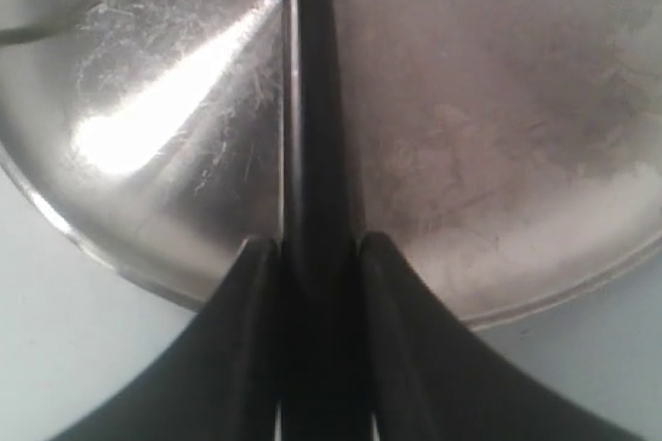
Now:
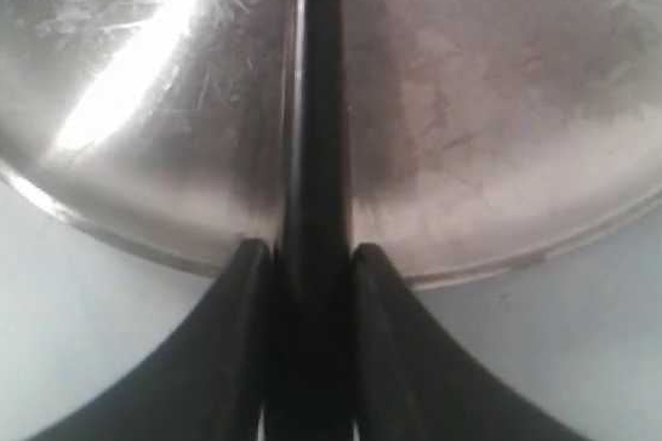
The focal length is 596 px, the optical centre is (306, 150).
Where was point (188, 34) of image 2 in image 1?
[234, 114]
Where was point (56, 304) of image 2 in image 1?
[110, 348]
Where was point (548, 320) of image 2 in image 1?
[550, 369]
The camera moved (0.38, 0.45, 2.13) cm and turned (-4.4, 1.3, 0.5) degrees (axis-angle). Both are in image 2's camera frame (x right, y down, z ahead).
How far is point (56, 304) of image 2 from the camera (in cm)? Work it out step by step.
Match in image 1: (110, 348)
Lens distortion: small
Without the rotation = (110, 348) rotated by (4.4, -1.3, -0.5) degrees = (101, 301)
Parallax in x = 101 - 56 = 45 px
Pixels from centre = 101 - 306 = -205 px
Depth = (focal length * move right - pixels from centre * move ahead) / parallax = (596 * 0.38 - (-205) * 2.13) / 45 = (226.48 - (-436.65)) / 45 = 663.13 / 45 = 14.7 cm
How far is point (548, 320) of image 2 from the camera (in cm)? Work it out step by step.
Match in image 1: (550, 369)
Lens distortion: small
Without the rotation = (550, 369) rotated by (4.4, -1.3, -0.5) degrees = (530, 315)
Parallax in x = 530 - 548 = -18 px
Pixels from centre = 530 - 306 = 224 px
Depth = (focal length * move right - pixels from centre * move ahead) / parallax = (596 * 0.38 - 224 * 2.13) / (-18) = (226.48 - 477.12) / (-18) = -250.64 / (-18) = 13.9 cm
